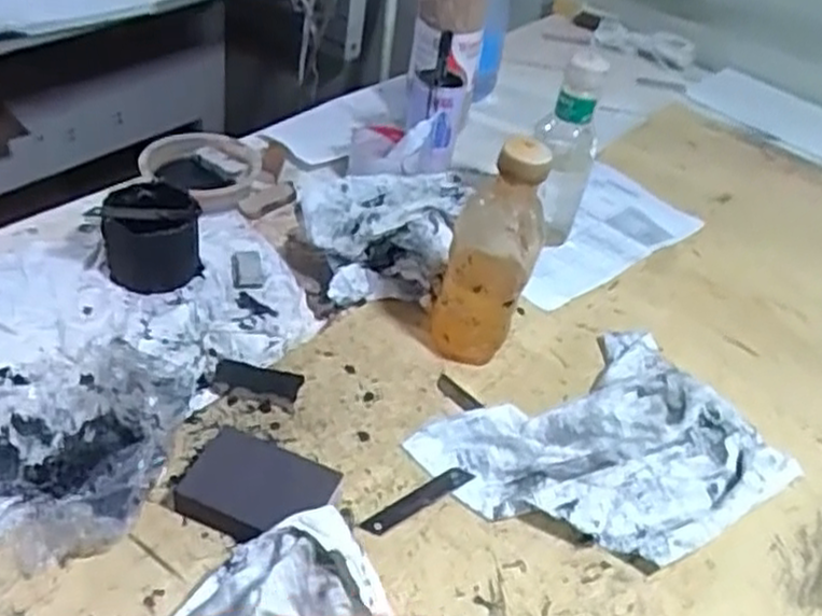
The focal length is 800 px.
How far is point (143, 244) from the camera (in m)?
0.736
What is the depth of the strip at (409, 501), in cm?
60.6
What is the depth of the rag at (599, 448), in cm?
64.2
